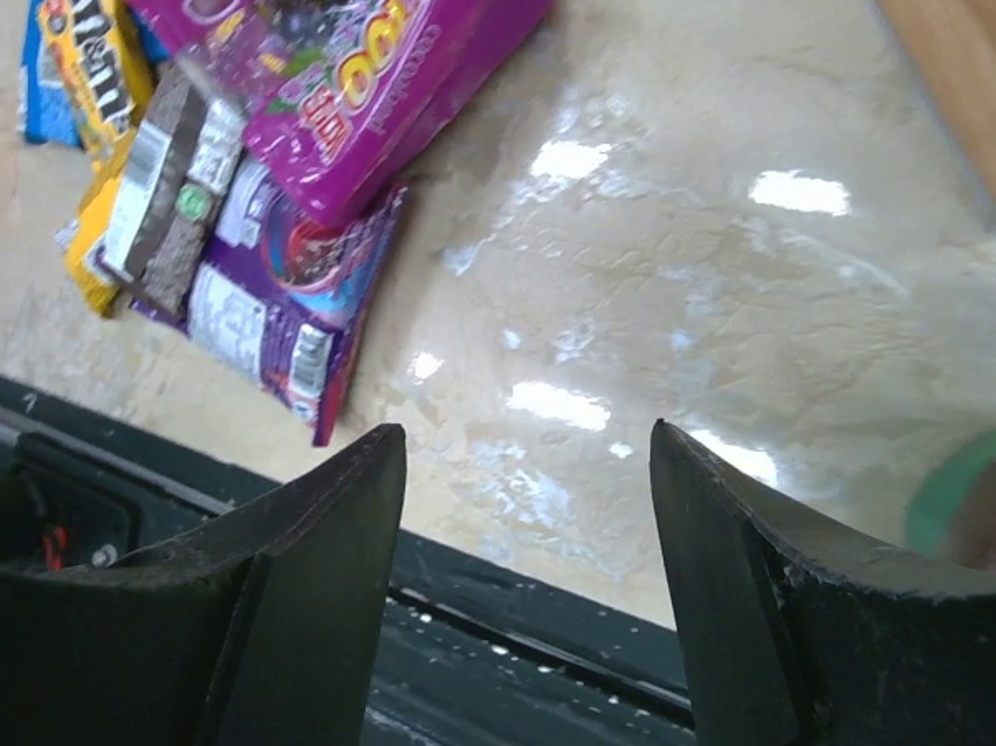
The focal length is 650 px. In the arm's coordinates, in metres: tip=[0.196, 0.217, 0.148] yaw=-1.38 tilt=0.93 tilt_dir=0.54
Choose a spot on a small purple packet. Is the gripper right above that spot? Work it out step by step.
Small purple packet: at (283, 283)
Where the gripper would land: (665, 394)
Offset right in the image ≈ -0.169 m
Offset up in the image ≈ 0.050 m
Image right, in the arm's axes = (cos(yaw), sin(yaw)) = (cos(-1.38), sin(-1.38)) = (0.190, -0.982)
Image up, in the arm's axes = (-sin(yaw), cos(yaw)) = (0.982, 0.190)
Move = offset right × image right + offset up × image up = -0.169 × (0.190, -0.982) + 0.050 × (0.982, 0.190) = (0.017, 0.175) m
New position = tip + move = (0.196, 0.217) + (0.017, 0.175) = (0.213, 0.392) m
Length of the move = √(0.017² + 0.175²) = 0.176 m
Lined up (within 0.02 m)? 0.176 ≥ 0.02, so no
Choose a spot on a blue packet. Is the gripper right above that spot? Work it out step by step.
Blue packet: at (45, 118)
Where the gripper would land: (665, 394)
Offset right in the image ≈ -0.358 m
Offset up in the image ≈ 0.156 m
Image right, in the arm's axes = (cos(yaw), sin(yaw)) = (cos(-1.38), sin(-1.38)) = (0.190, -0.982)
Image up, in the arm's axes = (-sin(yaw), cos(yaw)) = (0.982, 0.190)
Move = offset right × image right + offset up × image up = -0.358 × (0.190, -0.982) + 0.156 × (0.982, 0.190) = (0.085, 0.381) m
New position = tip + move = (0.196, 0.217) + (0.085, 0.381) = (0.281, 0.598) m
Length of the move = √(0.085² + 0.381²) = 0.390 m
Lined up (within 0.02 m)? 0.390 ≥ 0.02, so no
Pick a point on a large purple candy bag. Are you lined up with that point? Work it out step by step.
Large purple candy bag: at (346, 52)
Where the gripper would land: (665, 394)
Offset right in the image ≈ -0.107 m
Offset up in the image ≈ 0.135 m
Image right, in the arm's axes = (cos(yaw), sin(yaw)) = (cos(-1.38), sin(-1.38)) = (0.190, -0.982)
Image up, in the arm's axes = (-sin(yaw), cos(yaw)) = (0.982, 0.190)
Move = offset right × image right + offset up × image up = -0.107 × (0.190, -0.982) + 0.135 × (0.982, 0.190) = (0.112, 0.131) m
New position = tip + move = (0.196, 0.217) + (0.112, 0.131) = (0.308, 0.348) m
Length of the move = √(0.112² + 0.131²) = 0.172 m
Lined up (within 0.02 m)? 0.172 ≥ 0.02, so no
